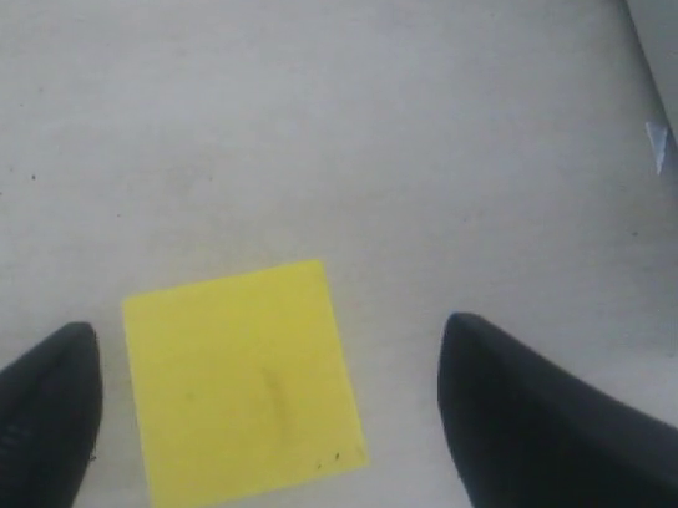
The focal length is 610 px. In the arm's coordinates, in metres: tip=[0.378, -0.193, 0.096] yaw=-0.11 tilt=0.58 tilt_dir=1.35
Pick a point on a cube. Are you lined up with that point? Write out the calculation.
Cube: at (243, 385)
Spot straight below the gripper: (271, 386)
Gap right in the image ≈ -0.007 m
Gap up in the image ≈ 0.000 m
Image right, in the arm's axes = (cos(yaw), sin(yaw)) = (cos(-0.11), sin(-0.11)) = (0.994, -0.110)
Image up, in the arm's axes = (-sin(yaw), cos(yaw)) = (0.110, 0.994)
Move = gap right × image right + gap up × image up = -0.007 × (0.994, -0.110) + 0.000 × (0.110, 0.994) = (-0.007, 0.001) m
New position = tip + move = (0.378, -0.193) + (-0.007, 0.001) = (0.371, -0.192) m
Distance to move = √((-0.007)² + 0.001²) = 0.007 m
Lined up (within 0.02 m)? 0.007 < 0.02, so yes
